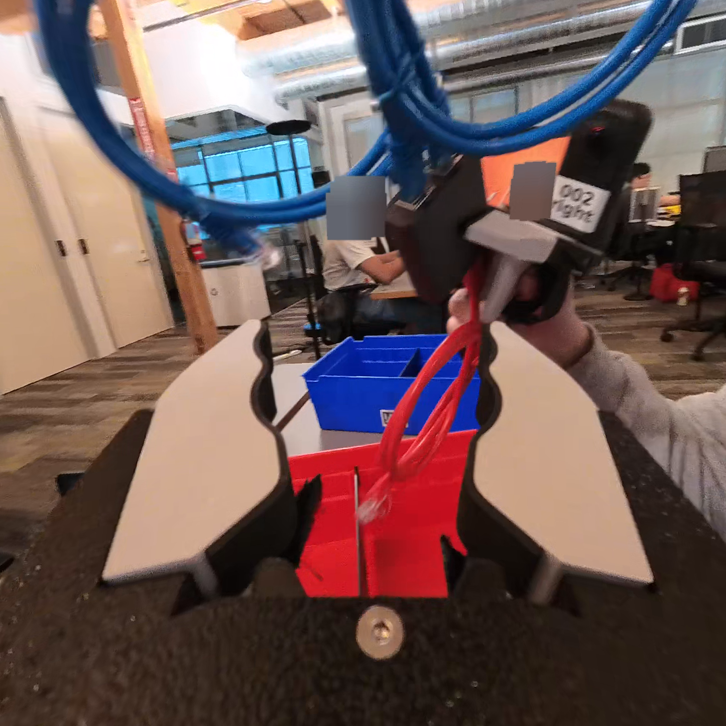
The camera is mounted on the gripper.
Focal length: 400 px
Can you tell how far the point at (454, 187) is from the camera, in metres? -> I'd say 0.169 m.
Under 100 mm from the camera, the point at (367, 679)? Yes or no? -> Yes.
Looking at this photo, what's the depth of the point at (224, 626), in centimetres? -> 5.1 cm.
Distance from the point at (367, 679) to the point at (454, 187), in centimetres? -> I'd say 17.0 cm.
